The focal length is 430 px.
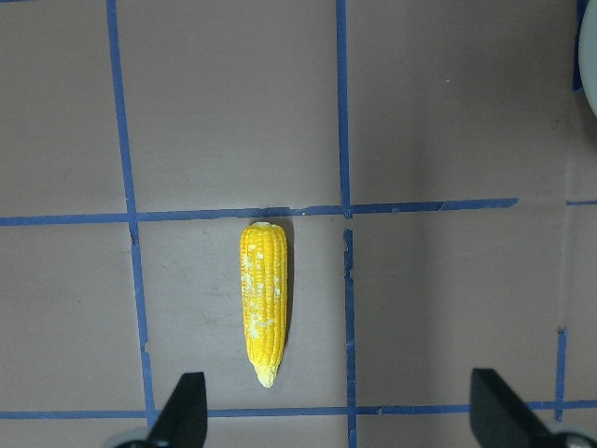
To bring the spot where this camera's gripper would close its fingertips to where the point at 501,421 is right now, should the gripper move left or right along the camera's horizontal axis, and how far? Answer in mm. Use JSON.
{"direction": "right", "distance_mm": 44}

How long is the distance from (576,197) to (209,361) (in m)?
0.45

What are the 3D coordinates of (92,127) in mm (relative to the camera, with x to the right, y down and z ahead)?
(-226, -107, 469)

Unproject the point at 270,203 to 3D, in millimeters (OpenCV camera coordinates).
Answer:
(-33, -25, 476)

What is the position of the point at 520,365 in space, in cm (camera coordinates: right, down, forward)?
(25.2, 16.0, 49.5)

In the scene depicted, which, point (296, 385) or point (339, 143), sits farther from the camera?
point (296, 385)

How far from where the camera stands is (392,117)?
45.9 centimetres

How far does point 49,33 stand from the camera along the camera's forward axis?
455 mm

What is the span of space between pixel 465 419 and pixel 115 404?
16.38 inches

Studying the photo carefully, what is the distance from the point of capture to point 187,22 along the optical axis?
450 mm

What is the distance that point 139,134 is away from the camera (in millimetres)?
469

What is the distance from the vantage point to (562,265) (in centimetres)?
47.7

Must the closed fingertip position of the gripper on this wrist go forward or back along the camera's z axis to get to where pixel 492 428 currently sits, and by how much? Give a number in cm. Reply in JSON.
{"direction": "back", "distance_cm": 3.2}

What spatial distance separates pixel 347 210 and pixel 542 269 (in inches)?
8.88

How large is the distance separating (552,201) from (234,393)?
0.42 m

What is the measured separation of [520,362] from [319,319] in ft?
0.78

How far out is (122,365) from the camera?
1.672 feet

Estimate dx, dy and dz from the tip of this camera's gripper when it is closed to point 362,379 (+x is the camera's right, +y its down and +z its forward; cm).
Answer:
(5.9, 12.1, 34.3)

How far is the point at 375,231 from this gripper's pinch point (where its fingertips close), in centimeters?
32.9

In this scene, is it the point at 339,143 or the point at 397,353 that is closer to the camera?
the point at 339,143

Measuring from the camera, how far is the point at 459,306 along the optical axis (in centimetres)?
48.7

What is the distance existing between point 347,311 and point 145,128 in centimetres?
30.1

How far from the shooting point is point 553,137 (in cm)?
45.7

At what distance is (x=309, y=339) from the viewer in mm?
499
